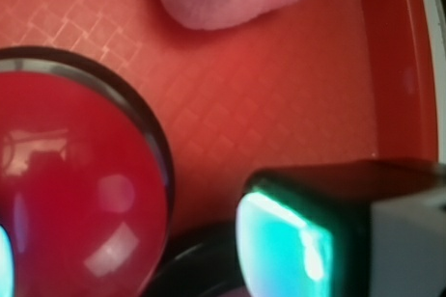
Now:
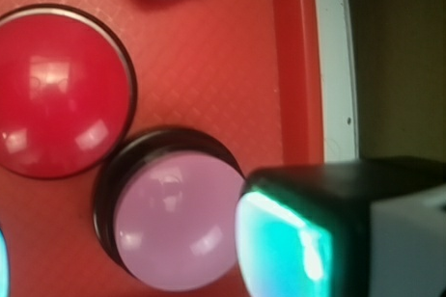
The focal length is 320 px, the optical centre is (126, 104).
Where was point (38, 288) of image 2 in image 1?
out of view
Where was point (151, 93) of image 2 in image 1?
[193, 174]
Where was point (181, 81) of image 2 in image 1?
[240, 153]
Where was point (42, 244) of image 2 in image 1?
out of view
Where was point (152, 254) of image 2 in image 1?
out of view
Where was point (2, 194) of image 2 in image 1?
out of view
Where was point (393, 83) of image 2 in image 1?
out of view
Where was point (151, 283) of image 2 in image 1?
out of view
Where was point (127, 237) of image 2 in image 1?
out of view
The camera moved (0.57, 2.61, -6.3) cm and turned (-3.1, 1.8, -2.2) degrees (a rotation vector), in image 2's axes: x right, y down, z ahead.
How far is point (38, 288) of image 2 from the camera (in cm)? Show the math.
In image 1: out of view, so can't triangulate
Depth by eye ≈ 17.7 cm
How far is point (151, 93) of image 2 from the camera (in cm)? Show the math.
In image 1: (193, 174)
Lens distortion: small
Without the rotation = (193, 174) rotated by (3.1, -1.8, 2.2) degrees = (180, 158)
Disparity in y = 158 - 93 = 65 px
Pixels from centre = 158 - 104 = 54 px
Depth = (focal length × move down - pixels from centre × move ahead) / disparity = (320 × 2.61 - 54 × (-6.3)) / 65 = (835.2 - (-340.2)) / 65 = 1175.4 / 65 = 18.1 cm
